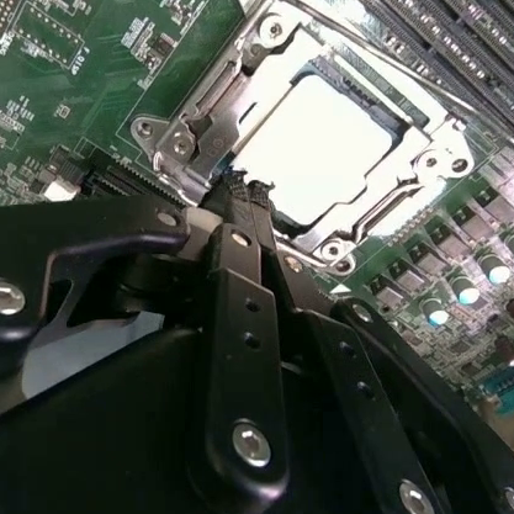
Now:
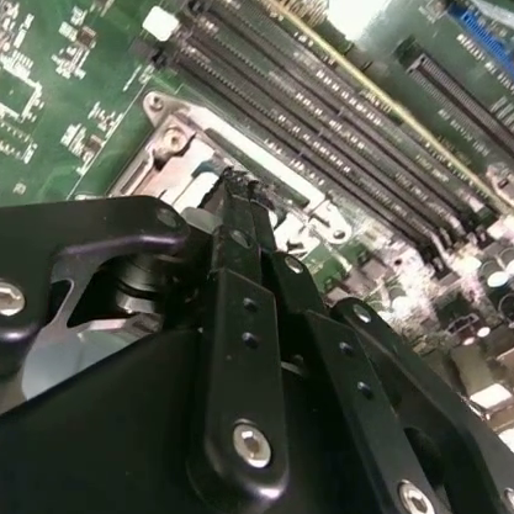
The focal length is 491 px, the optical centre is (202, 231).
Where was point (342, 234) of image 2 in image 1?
[462, 165]
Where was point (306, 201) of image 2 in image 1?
[425, 120]
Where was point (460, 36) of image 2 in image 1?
out of view
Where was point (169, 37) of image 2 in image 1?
out of view
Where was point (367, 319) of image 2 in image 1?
on the gripper
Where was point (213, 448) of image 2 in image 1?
on the gripper
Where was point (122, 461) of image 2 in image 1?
on the gripper
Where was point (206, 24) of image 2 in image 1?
out of view
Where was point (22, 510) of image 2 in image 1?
on the gripper
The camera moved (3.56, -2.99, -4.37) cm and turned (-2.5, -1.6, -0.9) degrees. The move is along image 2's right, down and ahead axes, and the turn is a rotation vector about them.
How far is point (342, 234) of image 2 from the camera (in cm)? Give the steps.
Match in image 1: (462, 165)
Lens distortion: small
Corrected for the turn = (462, 165) rotated by (2.5, 1.6, 0.9) degrees = (483, 146)
Parallax in x = 483 − 342 = 141 px
Pixels from centre = 483 − 202 = 281 px
Depth = (focal length × move right − pixels from centre × move ahead) / parallax = (491 × 3.56 − 281 × (-4.37)) / 141 = (1747.96 − (-1227.97)) / 141 = 2975.93 / 141 = 21.1 cm
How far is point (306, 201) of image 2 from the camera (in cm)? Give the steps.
Match in image 1: (425, 120)
Lens distortion: small
Corrected for the turn = (425, 120) rotated by (2.5, 1.6, 0.9) degrees = (446, 99)
Parallax in x = 446 − 306 = 140 px
Pixels from centre = 446 − 202 = 244 px
Depth = (focal length × move right − pixels from centre × move ahead) / parallax = (491 × 3.56 − 244 × (-4.37)) / 140 = (1747.96 − (-1066.28)) / 140 = 2814.24 / 140 = 20.1 cm
